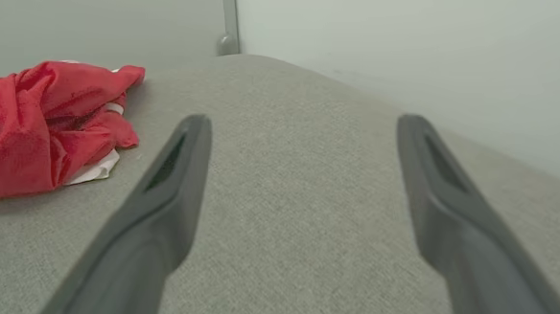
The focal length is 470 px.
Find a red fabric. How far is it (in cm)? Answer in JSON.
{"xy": [12, 148], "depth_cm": 33.5}
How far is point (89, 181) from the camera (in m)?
0.386
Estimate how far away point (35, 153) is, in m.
0.346
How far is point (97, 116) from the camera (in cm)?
42.1
